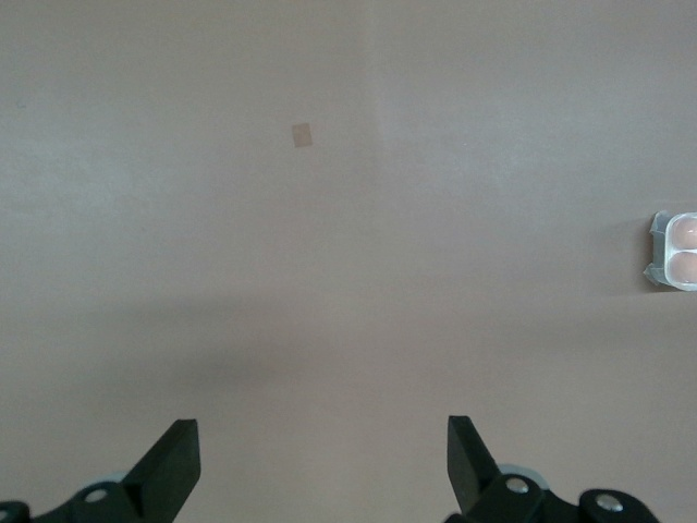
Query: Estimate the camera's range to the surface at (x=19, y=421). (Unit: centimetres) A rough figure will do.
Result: I'd estimate 60 centimetres.
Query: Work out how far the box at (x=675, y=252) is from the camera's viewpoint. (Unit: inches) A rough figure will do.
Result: Maybe 22 inches.
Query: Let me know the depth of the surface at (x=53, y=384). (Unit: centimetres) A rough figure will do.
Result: About 59 centimetres from the camera.
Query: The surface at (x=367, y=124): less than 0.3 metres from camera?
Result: no
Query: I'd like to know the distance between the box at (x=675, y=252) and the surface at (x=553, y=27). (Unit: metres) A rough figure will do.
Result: Looks like 0.33 metres.
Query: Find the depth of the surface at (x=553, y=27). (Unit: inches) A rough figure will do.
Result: Depth: 21 inches.
